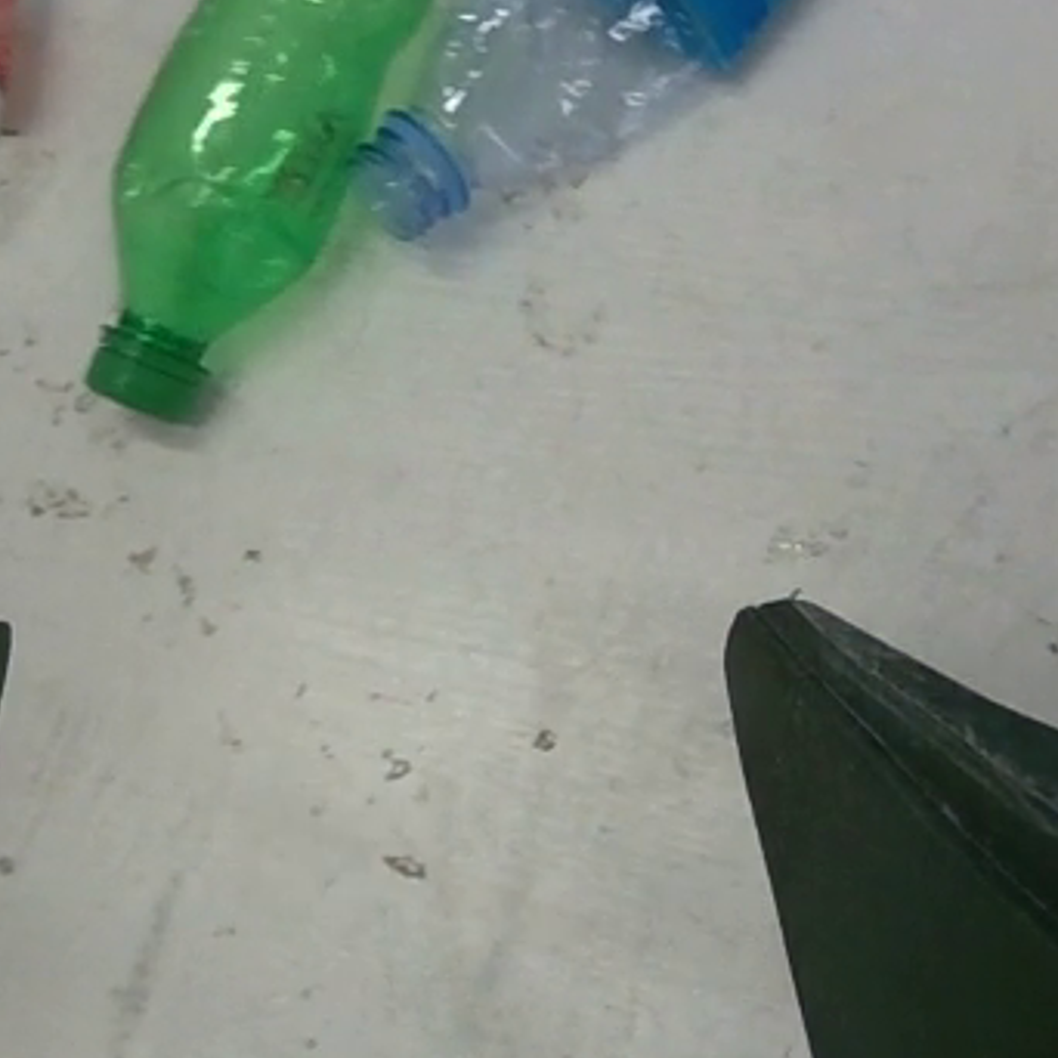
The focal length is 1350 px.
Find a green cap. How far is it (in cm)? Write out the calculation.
Location: (146, 372)
Endpoints: (99, 349), (203, 390)
Apparent span = sqrt((203 - 99)**2 + (390 - 349)**2) = 112 px
Real span ~ 3.0 cm
Distance = focal length * real span / apparent span = 1350 * 3.0 / 112 = 36.2 cm
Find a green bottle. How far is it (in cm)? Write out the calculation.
Location: (255, 119)
Endpoints: (151, 90), (347, 174)
Apparent span = sqrt((347 - 151)**2 + (174 - 90)**2) = 213 px
Real span ~ 5.7 cm
Distance = focal length * real span / apparent span = 1350 * 5.7 / 213 = 36.1 cm
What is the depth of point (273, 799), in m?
0.336
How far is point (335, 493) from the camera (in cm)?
36.2
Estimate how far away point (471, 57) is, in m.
0.356
